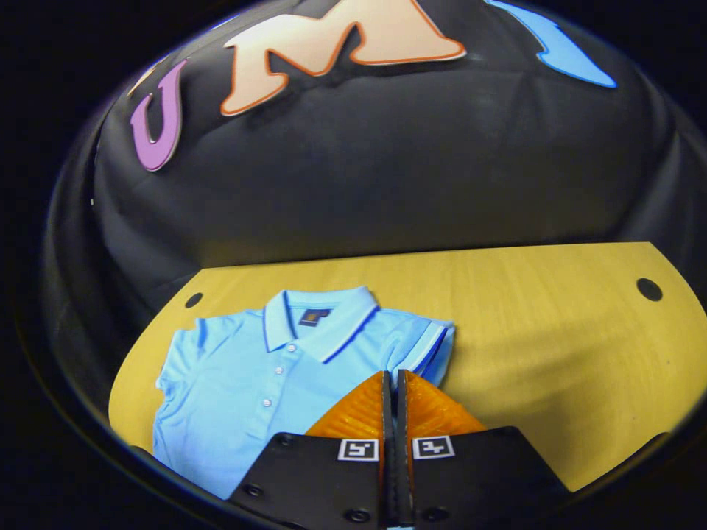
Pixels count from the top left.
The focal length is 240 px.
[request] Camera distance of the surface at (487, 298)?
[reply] roughly 23.9 centimetres
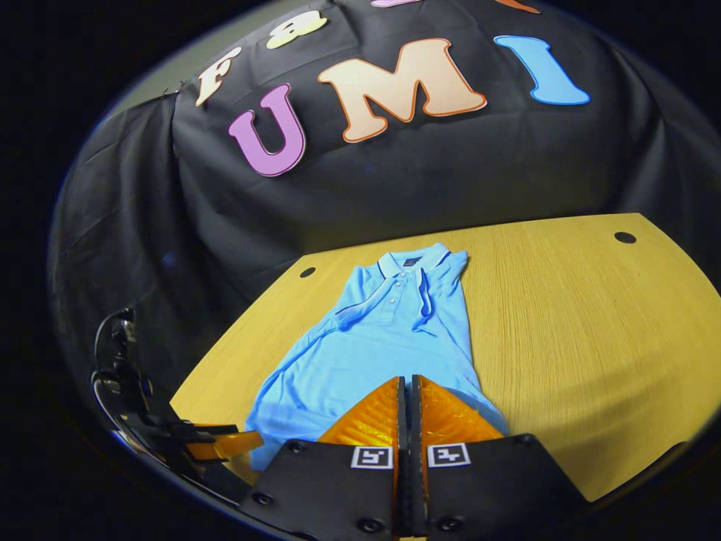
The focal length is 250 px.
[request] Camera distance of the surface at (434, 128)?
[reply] roughly 44.7 centimetres
